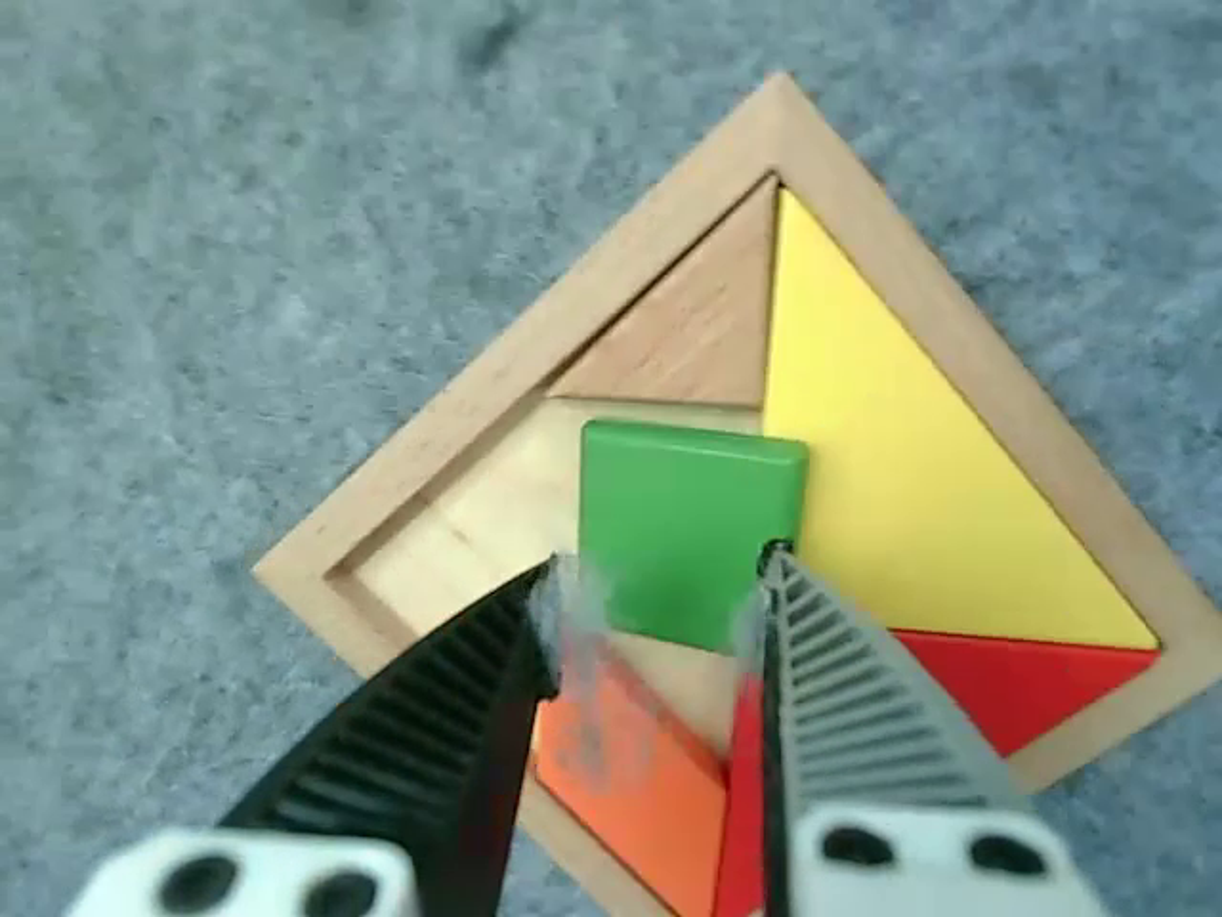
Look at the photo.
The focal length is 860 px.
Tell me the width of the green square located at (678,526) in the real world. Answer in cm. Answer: 3.0
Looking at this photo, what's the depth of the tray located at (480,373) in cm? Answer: 13.8
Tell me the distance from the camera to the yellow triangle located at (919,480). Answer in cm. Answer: 13.6
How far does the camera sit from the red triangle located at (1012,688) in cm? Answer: 14.6
